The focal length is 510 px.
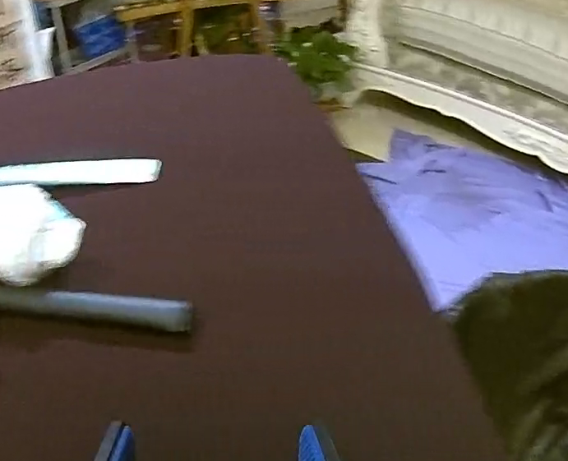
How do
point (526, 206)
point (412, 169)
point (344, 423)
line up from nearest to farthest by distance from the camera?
point (344, 423) → point (526, 206) → point (412, 169)

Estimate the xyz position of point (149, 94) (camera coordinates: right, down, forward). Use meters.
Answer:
(-0.094, -0.101, 0.349)

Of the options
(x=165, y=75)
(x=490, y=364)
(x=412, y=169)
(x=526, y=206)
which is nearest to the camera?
(x=490, y=364)

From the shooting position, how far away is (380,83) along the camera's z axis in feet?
5.563

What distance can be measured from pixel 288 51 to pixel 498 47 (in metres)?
0.659

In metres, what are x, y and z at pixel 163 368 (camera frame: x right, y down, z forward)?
(-0.039, 0.044, 0.157)

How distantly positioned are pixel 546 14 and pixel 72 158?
164.5cm

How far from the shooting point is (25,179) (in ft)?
0.791

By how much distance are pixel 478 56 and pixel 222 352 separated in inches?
59.51

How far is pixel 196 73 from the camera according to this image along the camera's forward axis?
380 mm

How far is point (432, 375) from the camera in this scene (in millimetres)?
157

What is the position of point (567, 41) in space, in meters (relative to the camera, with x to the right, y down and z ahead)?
(0.839, -0.582, 1.255)

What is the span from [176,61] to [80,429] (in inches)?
13.53

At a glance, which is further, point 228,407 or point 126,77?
point 126,77

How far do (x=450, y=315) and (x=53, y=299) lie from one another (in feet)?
0.654

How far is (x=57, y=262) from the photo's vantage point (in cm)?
17.6

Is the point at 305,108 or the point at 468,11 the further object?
the point at 468,11

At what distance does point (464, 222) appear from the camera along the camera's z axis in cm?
127.9

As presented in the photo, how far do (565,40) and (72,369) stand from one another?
5.116ft

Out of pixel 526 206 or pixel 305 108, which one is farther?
pixel 526 206

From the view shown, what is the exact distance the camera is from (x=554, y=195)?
1409 millimetres

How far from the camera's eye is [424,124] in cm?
172.1

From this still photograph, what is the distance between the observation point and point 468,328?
275 mm
